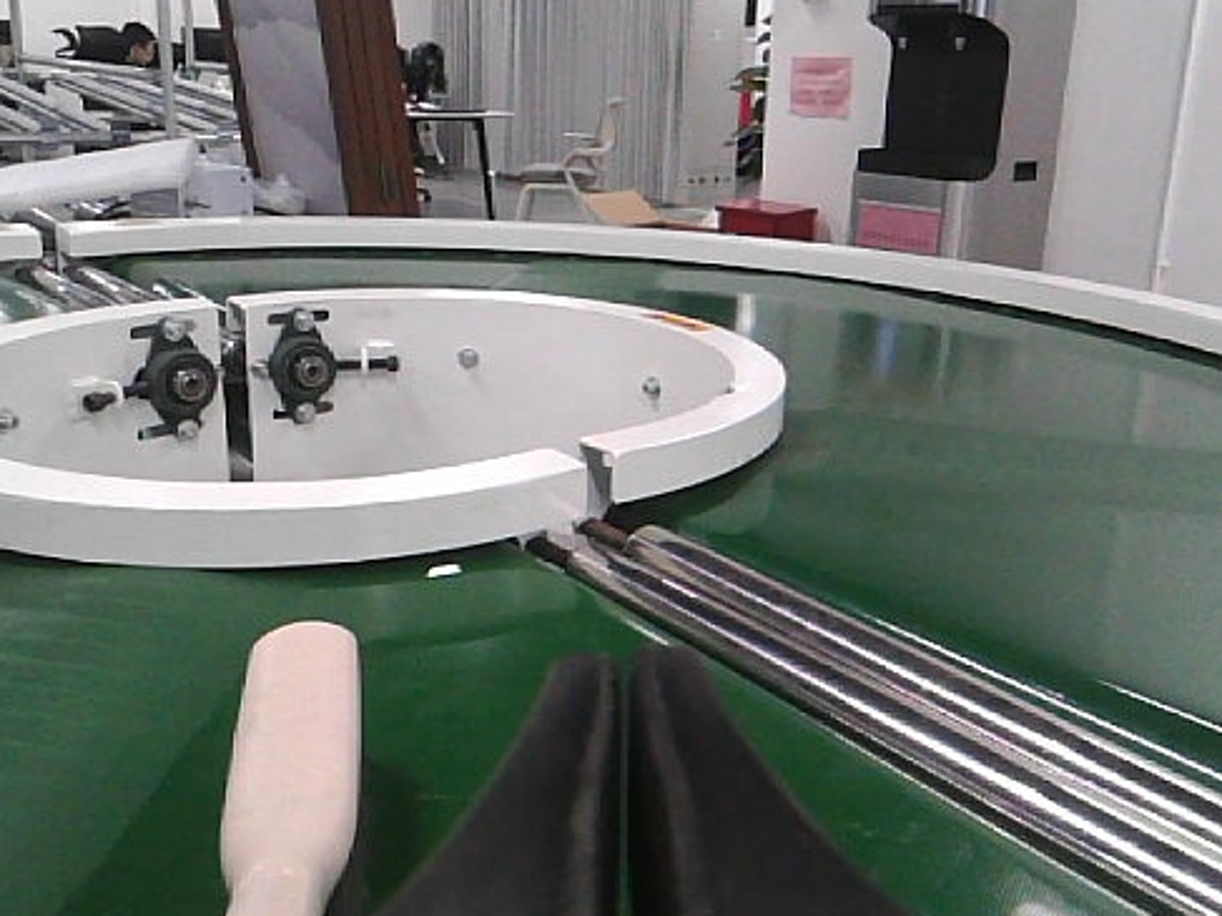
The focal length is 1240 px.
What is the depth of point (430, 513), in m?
0.646
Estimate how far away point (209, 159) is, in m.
2.095
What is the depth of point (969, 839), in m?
0.437
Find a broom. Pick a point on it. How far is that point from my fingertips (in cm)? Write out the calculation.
Where the fingertips would meet: pixel (616, 739), depth ≈ 12.0 cm
Broom: pixel (292, 786), depth ≈ 35.6 cm
Ahead = object depth − fingertip depth = 35.6 − 12.0 = 23.6 cm
Right of the fingertips ≈ -9.3 cm
Down from the fingertips ≈ 7.2 cm
Distance = √(ahead² + right² + down²) = √(23.6² + (-9.3)² + 7.2²) = 26.4 cm
